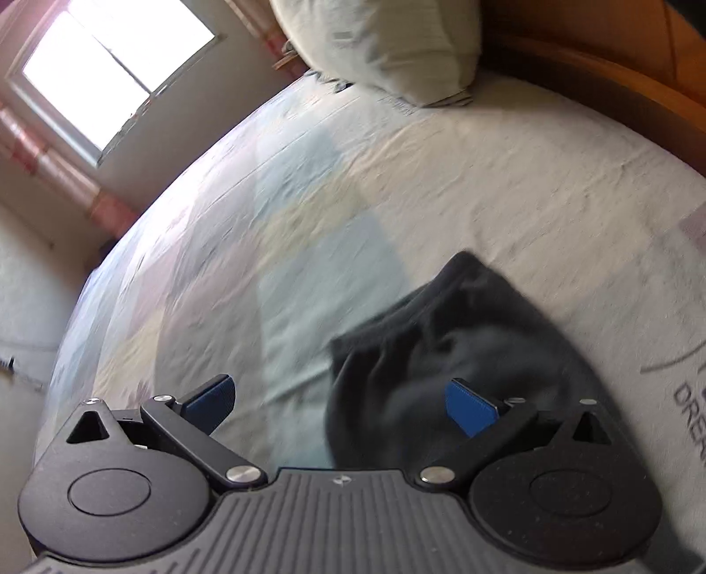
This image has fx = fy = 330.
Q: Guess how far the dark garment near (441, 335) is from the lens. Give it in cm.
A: It's roughly 20.9cm from the lens.
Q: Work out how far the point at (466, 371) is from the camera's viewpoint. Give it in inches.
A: It's about 7.3in away.
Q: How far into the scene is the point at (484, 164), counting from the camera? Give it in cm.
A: Depth: 30.4cm.
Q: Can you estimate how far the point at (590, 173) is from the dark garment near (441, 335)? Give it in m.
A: They're about 0.219m apart.
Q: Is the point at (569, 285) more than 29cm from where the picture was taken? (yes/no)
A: No
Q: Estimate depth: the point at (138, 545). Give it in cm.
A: I'd estimate 3.3cm.
